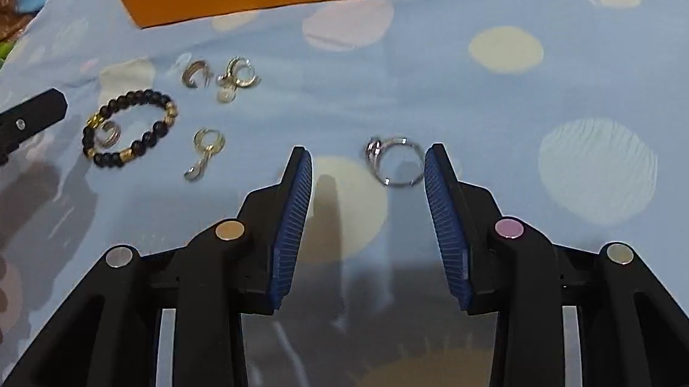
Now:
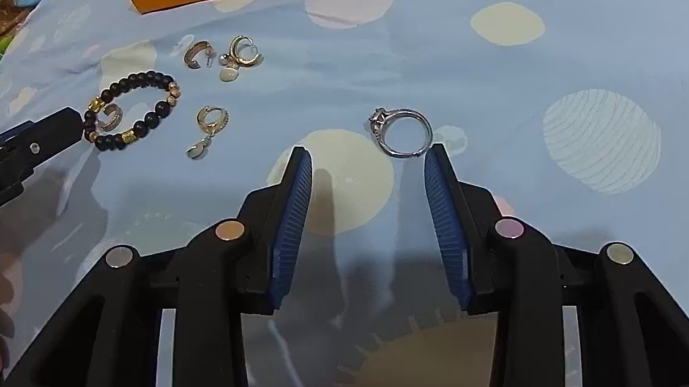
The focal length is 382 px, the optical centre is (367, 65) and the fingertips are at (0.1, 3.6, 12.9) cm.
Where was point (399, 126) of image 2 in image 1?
[394, 155]
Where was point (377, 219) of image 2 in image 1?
[372, 245]
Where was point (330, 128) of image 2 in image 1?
[325, 154]
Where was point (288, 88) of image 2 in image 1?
[284, 112]
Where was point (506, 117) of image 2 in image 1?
[502, 146]
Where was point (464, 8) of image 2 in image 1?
[462, 31]
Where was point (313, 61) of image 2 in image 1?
[309, 84]
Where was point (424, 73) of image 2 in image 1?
[421, 99]
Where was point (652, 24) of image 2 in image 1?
[653, 48]
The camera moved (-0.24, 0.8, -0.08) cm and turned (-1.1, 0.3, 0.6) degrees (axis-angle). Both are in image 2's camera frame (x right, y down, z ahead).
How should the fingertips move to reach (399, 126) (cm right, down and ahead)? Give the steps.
Match in image 1: (394, 155)
Lens distortion: small
Without the rotation = (394, 155) rotated by (1.1, -0.3, -0.6) degrees = (393, 147)
Parallax in y = 147 - 126 = 21 px
Pixels from centre = 147 - 65 = 82 px
Depth = (focal length * move down - pixels from centre * move ahead) / parallax = (382 * 0.8 - 82 * (-0.08)) / 21 = (305.6 - (-6.56)) / 21 = 312.16 / 21 = 14.9 cm
Right of the camera = (x - centre x) * depth / focal length = (399 - 367) * 14.9 / 382 = 1.2 cm
Down from the camera = (y - centre y) * depth / focal length = (126 - 65) * 14.9 / 382 = 2.4 cm
From the fingertips = (right, down, depth) - fingertips = (1.2, 2.4, 14.9) - (0.1, 3.6, 12.9) = (1.1, -1.2, 2.0) cm
Would closing now pinch that exact spot? no
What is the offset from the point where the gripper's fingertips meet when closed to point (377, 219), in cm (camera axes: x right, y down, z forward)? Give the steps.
Match in image 1: (372, 245)
Lens distortion: too large to triangulate
Depth by eye: about 12.2 cm
Right of the camera: about 0.3 cm
Down from the camera: about 5.2 cm
From the fingertips = (right, down, depth) - fingertips = (0.3, 5.2, 12.2) - (0.1, 3.6, 12.9) = (0.2, 1.6, -0.7) cm
Would closing now pinch that exact spot? maybe
